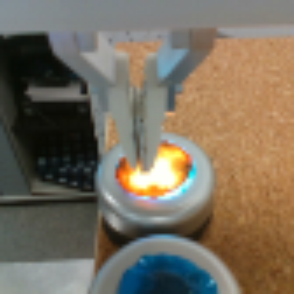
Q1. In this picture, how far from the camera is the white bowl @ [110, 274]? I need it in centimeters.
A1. 16.2 cm

